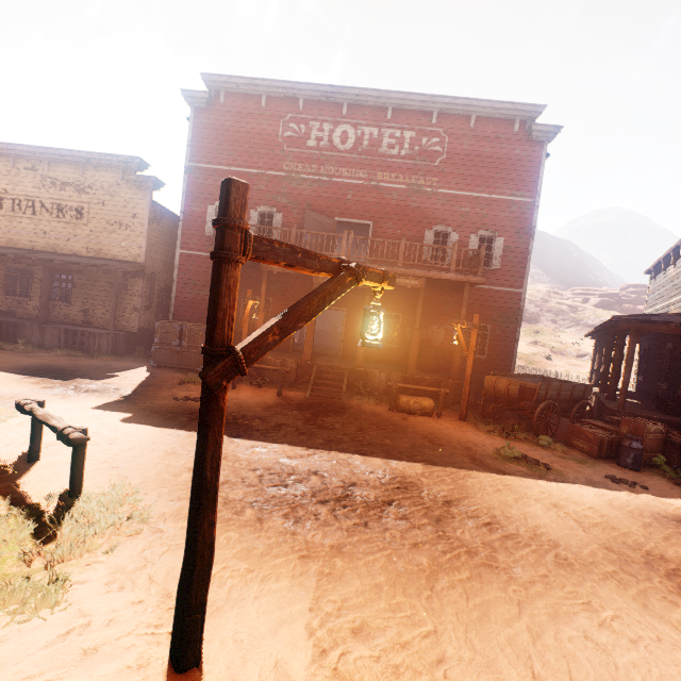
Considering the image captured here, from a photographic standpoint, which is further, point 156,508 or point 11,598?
point 156,508

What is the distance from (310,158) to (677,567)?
16740 millimetres

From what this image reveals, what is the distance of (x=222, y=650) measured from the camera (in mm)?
2559

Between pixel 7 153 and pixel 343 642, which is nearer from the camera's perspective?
pixel 343 642

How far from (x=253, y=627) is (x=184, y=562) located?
91 cm

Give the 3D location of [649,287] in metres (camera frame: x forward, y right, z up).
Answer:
(17.28, 15.69, 2.67)

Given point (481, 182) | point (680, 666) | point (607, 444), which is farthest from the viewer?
point (481, 182)

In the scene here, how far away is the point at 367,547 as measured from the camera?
3.98 metres

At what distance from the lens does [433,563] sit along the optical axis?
385cm

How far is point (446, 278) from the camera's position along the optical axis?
1217cm

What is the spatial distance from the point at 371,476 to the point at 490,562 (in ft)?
7.55

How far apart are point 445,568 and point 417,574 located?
0.36m

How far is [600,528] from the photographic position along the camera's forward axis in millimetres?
5090

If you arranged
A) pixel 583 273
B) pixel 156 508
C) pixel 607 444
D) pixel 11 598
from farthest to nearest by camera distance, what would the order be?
1. pixel 583 273
2. pixel 607 444
3. pixel 156 508
4. pixel 11 598

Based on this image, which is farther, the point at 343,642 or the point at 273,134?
the point at 273,134

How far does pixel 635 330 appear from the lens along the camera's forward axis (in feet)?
33.1

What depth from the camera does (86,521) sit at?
375 centimetres

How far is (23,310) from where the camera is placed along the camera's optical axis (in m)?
16.2

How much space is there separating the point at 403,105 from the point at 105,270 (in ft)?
47.3

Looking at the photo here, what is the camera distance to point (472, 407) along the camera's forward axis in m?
12.7

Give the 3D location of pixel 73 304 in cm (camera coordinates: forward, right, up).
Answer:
(1611, -1261, 169)

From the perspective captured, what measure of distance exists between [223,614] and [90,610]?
3.42 ft

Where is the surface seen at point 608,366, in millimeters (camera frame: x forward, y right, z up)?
(14250, 11200, -1091)
